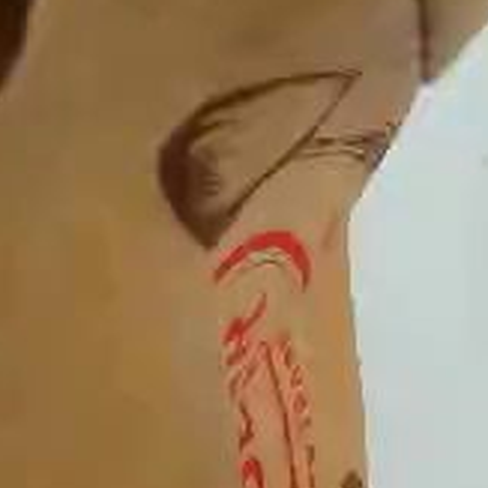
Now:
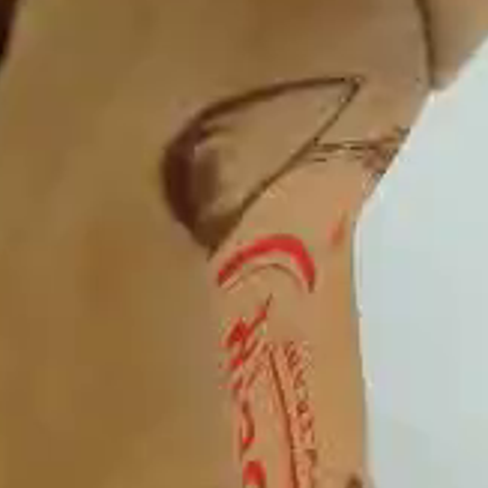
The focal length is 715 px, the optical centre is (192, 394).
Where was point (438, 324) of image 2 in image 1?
out of view
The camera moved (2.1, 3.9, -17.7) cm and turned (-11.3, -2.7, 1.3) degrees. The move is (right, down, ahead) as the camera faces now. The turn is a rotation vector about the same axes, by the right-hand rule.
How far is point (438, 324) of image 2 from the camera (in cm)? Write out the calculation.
In image 1: out of view, so can't triangulate
Depth ≈ 107.9 cm
